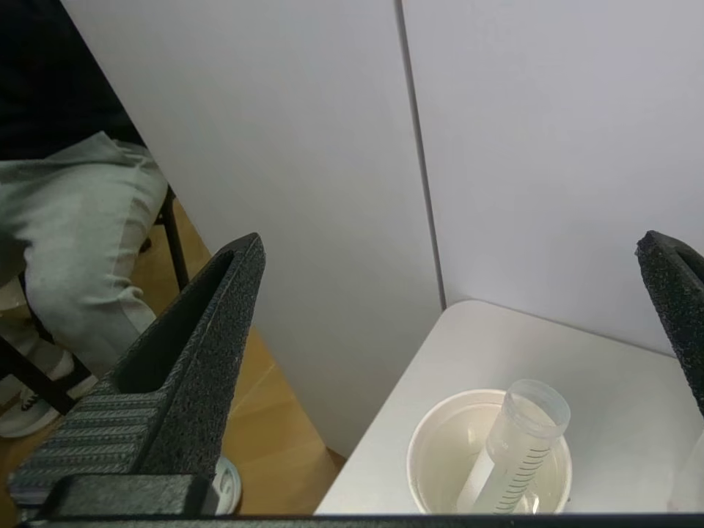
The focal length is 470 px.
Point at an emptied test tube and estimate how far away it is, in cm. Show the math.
Location: (532, 419)
Opposite edges: (486, 441), (541, 466)
Size in the image = sqrt((541 - 486)^2 + (466 - 441)^2) = 60 px
Actual size ≈ 3.1 cm
Distance from the camera = focal length * actual size / size in the image = 470 * 3.1 / 60 = 24.3 cm
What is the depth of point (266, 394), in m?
1.394
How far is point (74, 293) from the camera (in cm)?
90.3
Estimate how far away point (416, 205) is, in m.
0.399
